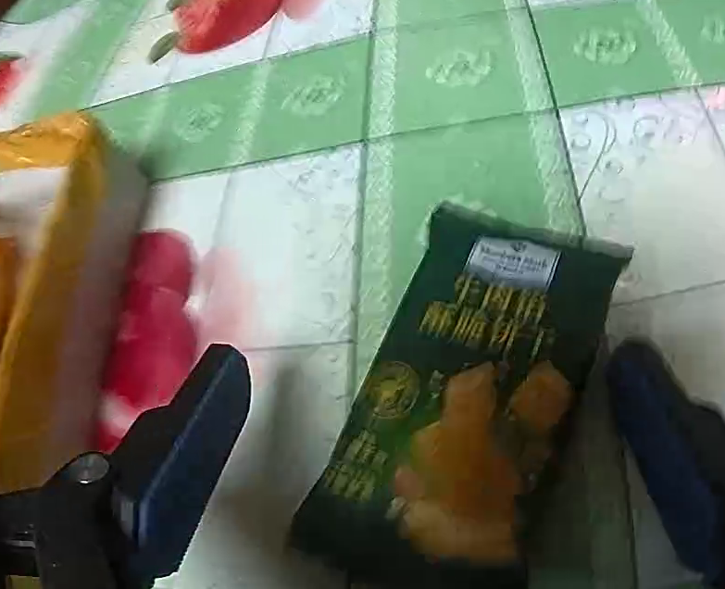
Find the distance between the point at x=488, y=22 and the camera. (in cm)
Around 19 centimeters.
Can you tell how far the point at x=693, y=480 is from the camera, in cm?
Around 7 centimeters.
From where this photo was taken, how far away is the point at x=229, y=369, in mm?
Around 113 millimeters.
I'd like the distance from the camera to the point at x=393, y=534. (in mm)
Around 108 millimeters.
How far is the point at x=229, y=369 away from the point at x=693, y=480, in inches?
Around 3 inches.
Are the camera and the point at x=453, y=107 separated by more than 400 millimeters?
No.
